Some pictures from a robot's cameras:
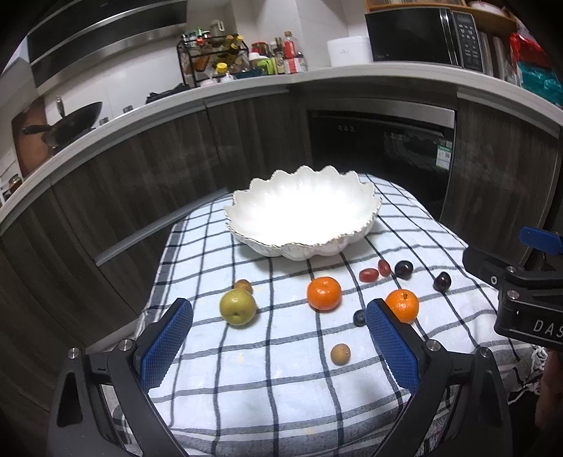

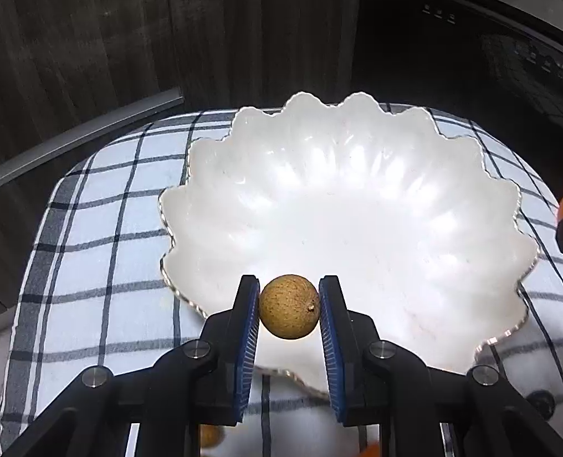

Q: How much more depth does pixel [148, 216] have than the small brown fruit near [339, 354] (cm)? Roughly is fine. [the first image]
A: 45
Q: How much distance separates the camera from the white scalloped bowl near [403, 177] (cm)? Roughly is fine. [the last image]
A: 32
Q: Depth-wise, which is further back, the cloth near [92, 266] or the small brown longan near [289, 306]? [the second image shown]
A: cloth
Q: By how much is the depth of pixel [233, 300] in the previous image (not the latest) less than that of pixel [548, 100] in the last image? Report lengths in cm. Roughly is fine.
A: 13
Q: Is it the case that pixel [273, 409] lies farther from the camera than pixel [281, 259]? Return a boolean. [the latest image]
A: false
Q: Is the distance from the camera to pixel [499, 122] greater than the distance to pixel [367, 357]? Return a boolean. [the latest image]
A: true
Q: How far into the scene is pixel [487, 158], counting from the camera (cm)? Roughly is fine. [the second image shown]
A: 36
